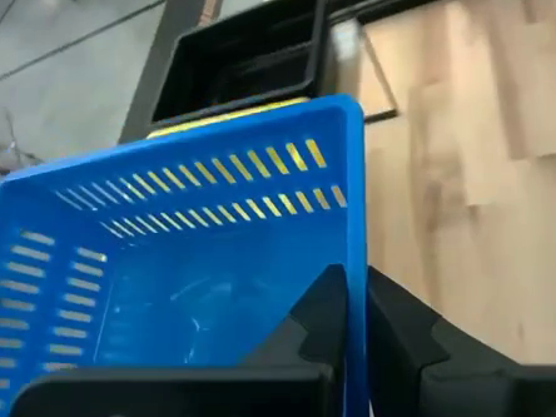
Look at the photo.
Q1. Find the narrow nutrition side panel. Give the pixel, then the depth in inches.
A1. I can't tell, because I don't see any narrow nutrition side panel.

